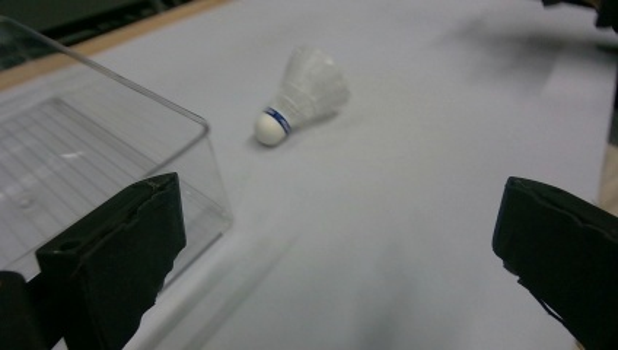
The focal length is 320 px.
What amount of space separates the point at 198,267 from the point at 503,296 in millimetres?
174

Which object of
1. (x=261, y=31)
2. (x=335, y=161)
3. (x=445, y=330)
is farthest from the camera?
(x=261, y=31)

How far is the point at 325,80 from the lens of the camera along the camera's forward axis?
0.251 m

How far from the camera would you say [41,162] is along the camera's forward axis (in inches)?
9.76

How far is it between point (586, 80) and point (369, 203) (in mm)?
295

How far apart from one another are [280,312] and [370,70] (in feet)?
0.892

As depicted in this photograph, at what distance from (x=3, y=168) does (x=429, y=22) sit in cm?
49.3

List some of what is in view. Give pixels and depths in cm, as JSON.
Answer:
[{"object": "shuttlecock", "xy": [303, 94], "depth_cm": 24.9}]

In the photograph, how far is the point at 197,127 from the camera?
159 mm

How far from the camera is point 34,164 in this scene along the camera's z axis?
0.247 m

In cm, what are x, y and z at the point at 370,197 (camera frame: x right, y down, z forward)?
(4.3, 1.6, 22.3)

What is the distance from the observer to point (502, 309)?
0.169 m

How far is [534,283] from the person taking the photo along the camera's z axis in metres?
0.077

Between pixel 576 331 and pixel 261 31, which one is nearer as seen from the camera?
pixel 576 331

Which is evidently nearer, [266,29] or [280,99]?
[280,99]

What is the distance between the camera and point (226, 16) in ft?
1.477

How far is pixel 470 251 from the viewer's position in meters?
0.193

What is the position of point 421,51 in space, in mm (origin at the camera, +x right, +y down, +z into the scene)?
(135, -148, 377)
